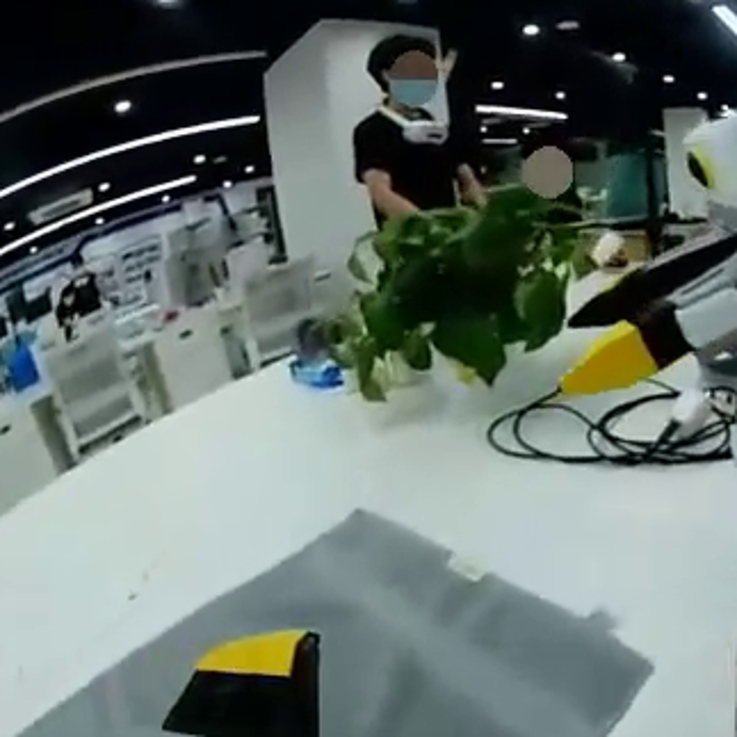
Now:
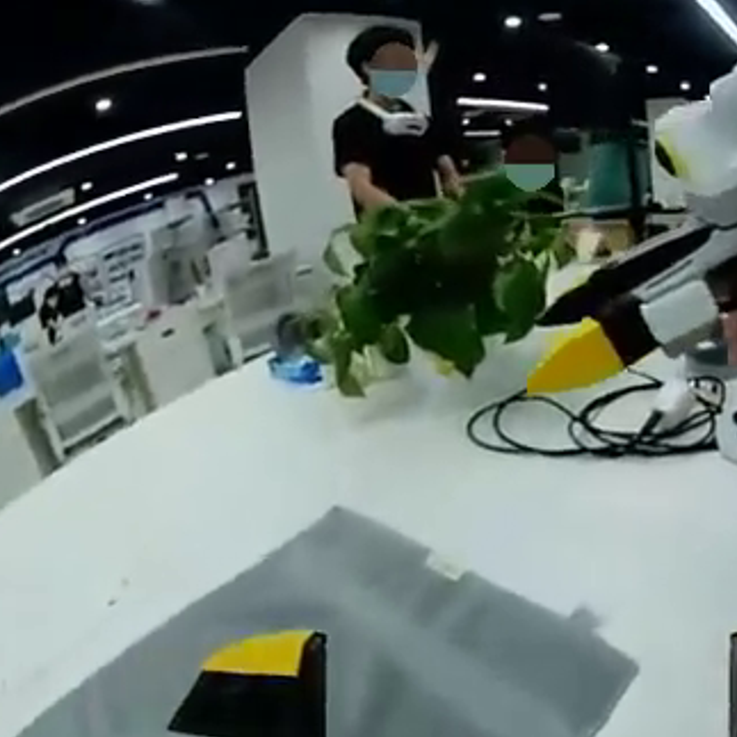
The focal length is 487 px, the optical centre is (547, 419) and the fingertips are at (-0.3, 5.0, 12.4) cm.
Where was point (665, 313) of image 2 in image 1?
[698, 319]
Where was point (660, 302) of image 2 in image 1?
[694, 308]
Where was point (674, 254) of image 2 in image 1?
[703, 263]
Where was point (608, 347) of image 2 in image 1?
[643, 351]
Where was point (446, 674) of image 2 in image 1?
[467, 672]
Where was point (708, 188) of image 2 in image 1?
out of view
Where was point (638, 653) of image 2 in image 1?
[652, 653]
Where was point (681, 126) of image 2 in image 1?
[714, 141]
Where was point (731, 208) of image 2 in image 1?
out of view
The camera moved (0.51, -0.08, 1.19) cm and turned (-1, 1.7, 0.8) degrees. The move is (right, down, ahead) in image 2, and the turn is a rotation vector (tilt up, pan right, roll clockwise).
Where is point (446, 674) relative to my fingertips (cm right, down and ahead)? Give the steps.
Match in image 1: (467, 672)
Lens distortion: too large to triangulate
Estimated depth: about 29.2 cm
Right of the camera: about -6.9 cm
Down from the camera: about 17.2 cm
From the fingertips = (right, down, depth) - fingertips = (-6.9, 17.2, 29.2) - (-0.3, 5.0, 12.4) = (-6.6, 12.2, 16.8) cm
Would closing now pinch that exact spot? no
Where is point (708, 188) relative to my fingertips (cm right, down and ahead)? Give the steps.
Match in image 1: out of view, so can't triangulate
Estimated depth: about 19.6 cm
Right of the camera: about 7.4 cm
Down from the camera: about -10.6 cm
From the fingertips = (right, down, depth) - fingertips = (7.4, -10.6, 19.6) - (-0.3, 5.0, 12.4) = (7.7, -15.6, 7.2) cm
Would closing now pinch that exact spot? no
